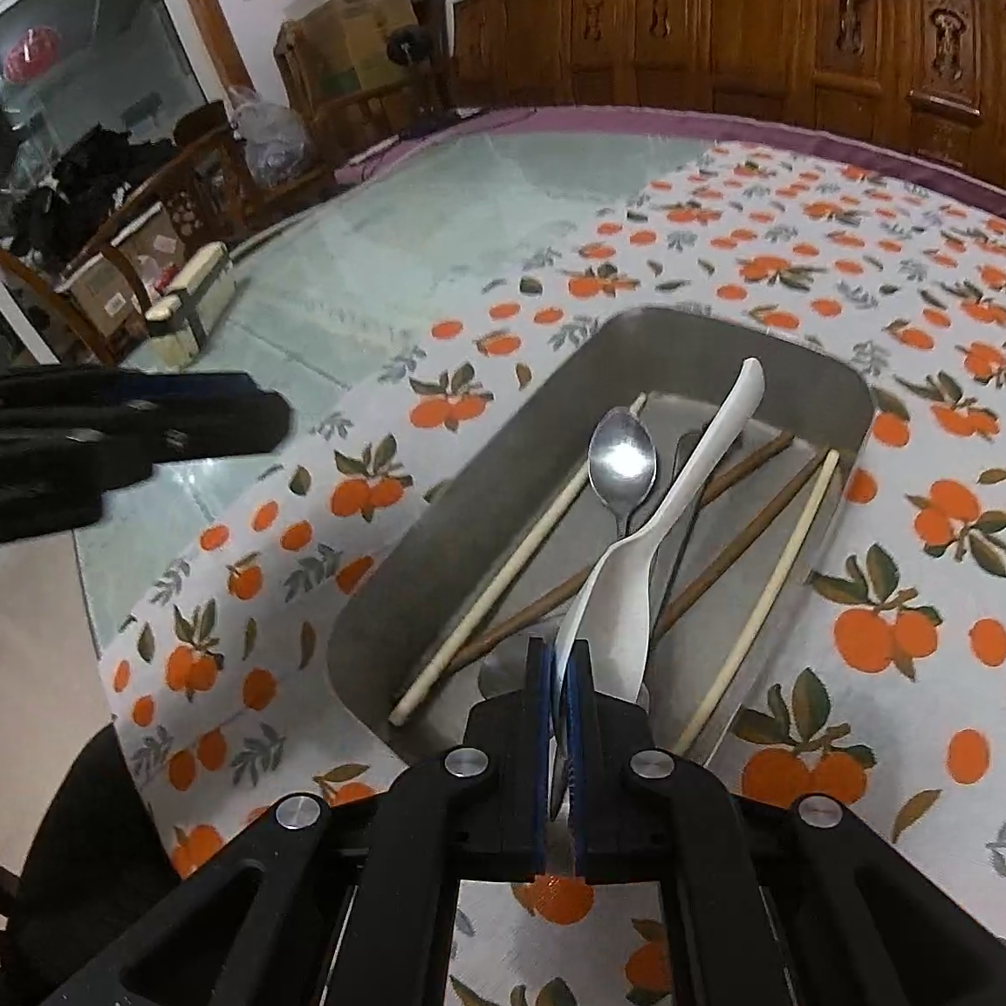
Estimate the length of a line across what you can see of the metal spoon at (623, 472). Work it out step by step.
Real span ~ 2.8 cm
Endpoints: (589, 475), (656, 471)
Span in pixels = sqrt((656 - 589)**2 + (475 - 471)**2) = 67 px
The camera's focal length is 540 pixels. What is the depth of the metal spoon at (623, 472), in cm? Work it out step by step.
Depth = focal length * real span / span in pixels = 540 * 2.8 / 67 = 22.6 cm
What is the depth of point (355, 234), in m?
0.542
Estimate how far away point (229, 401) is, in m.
0.126
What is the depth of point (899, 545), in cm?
19.6
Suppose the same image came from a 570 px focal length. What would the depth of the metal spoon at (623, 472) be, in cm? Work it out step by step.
Depth = focal length * real span / span in pixels = 570 * 2.8 / 67 = 23.8 cm
